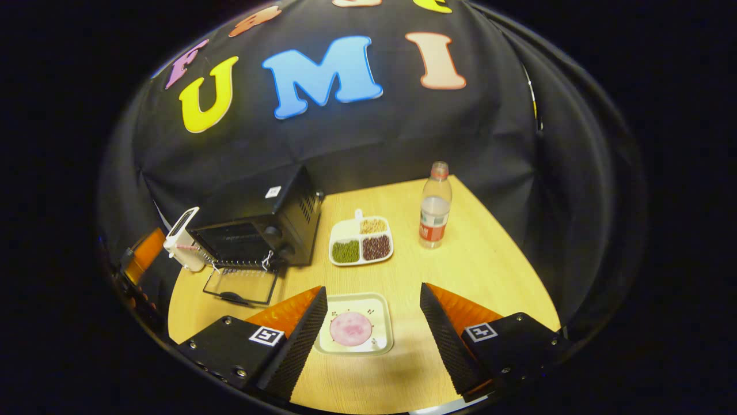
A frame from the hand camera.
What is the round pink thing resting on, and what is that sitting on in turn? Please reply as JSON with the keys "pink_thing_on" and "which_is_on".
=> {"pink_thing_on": "a pale square plate or tray", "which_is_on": "the table"}
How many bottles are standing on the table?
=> There is one bottle on the table.
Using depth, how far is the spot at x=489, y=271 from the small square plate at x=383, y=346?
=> 26.9 cm
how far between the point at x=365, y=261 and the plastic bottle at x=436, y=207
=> 19.6 cm
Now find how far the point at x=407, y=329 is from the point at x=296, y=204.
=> 36.0 cm
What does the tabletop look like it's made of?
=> Light-coloured wood
